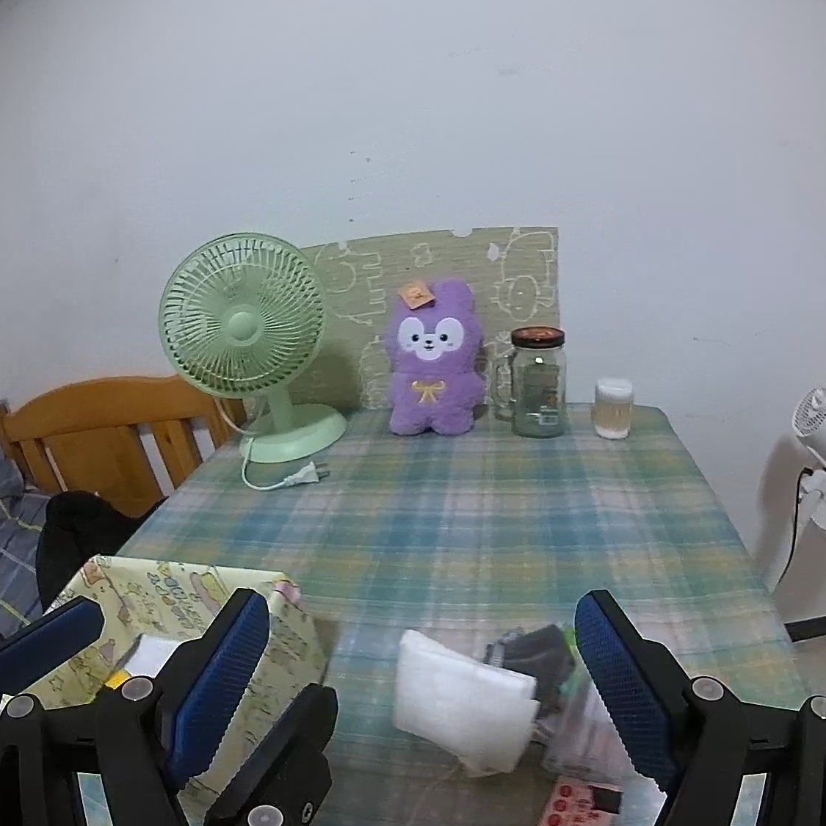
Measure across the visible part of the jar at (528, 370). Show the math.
Actual size ≈ 14.9 cm
Endpoints: (528, 327), (528, 437)
Size in the image = 437 - 327 = 110 px
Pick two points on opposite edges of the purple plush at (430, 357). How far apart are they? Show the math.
Actual size ≈ 12.0 cm
Endpoints: (391, 359), (476, 355)
Size in the image = √((476 - 391)² + (359 - 355)²) = 85 px
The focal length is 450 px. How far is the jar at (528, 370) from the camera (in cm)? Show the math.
Distance from the camera = focal length × actual size / size in the image = 450 × 14.9 / 110 = 61.0 cm
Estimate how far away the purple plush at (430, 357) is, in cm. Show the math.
Distance from the camera = focal length × actual size / size in the image = 450 × 12.0 / 85 = 63.5 cm
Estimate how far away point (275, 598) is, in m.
0.26
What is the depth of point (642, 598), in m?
0.34
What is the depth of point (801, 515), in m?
0.54
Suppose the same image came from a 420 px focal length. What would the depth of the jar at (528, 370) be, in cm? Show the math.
Distance from the camera = focal length × actual size / size in the image = 420 × 14.9 / 110 = 56.9 cm
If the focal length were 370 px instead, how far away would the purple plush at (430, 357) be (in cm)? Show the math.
Distance from the camera = focal length × actual size / size in the image = 370 × 12.0 / 85 = 52.2 cm
